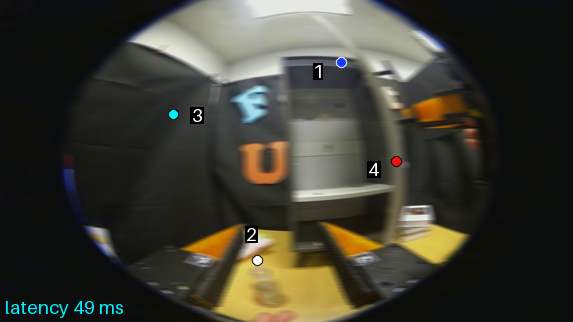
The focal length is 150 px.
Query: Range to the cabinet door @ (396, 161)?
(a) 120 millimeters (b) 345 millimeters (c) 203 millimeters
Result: b
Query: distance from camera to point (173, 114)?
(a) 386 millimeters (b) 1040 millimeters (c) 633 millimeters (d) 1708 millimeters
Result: c
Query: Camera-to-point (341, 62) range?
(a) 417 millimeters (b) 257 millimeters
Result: a
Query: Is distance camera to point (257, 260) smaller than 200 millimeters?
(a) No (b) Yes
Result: a
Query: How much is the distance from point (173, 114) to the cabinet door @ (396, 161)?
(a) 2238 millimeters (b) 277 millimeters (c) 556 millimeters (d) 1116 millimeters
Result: d
